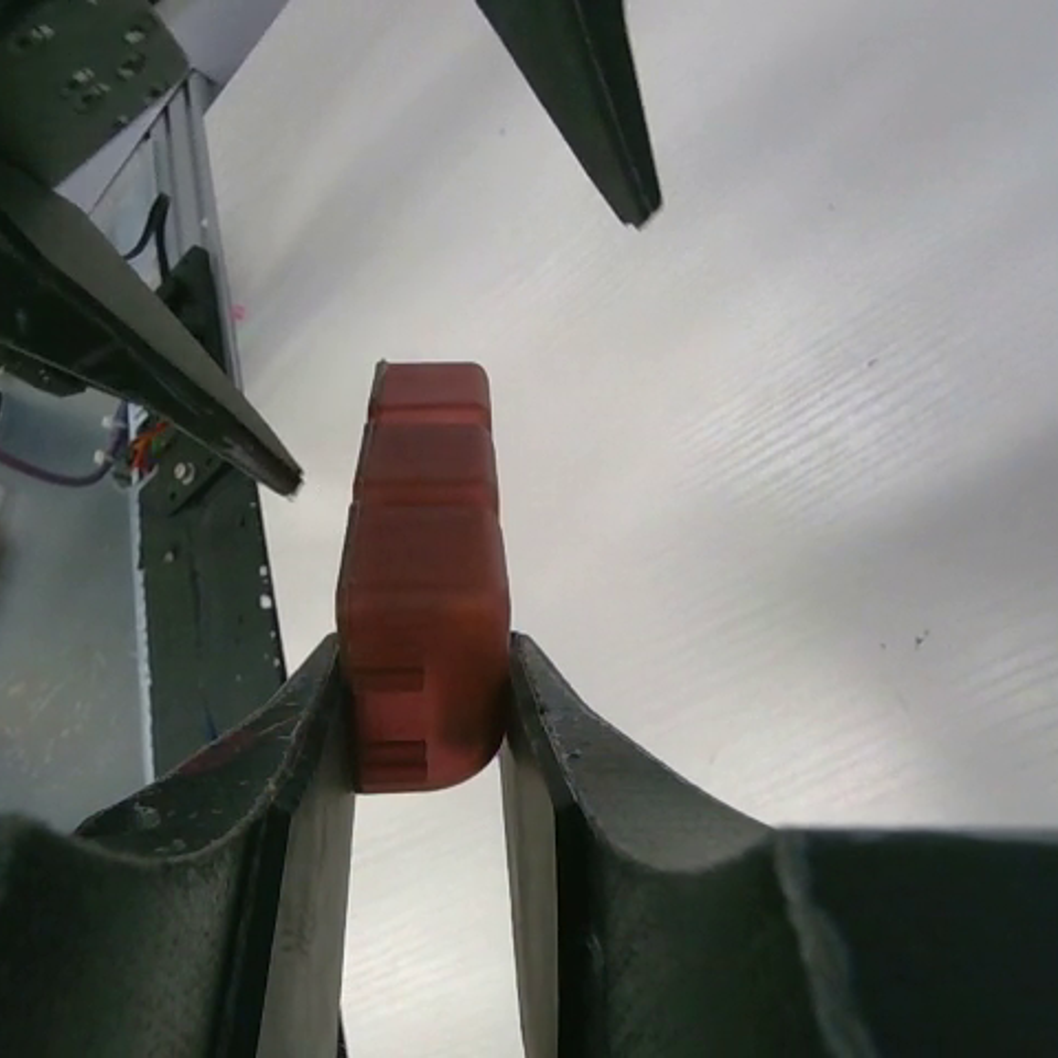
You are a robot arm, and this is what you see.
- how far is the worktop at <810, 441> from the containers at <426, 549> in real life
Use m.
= 0.199
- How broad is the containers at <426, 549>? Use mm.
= 23
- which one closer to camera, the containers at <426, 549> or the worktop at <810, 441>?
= containers
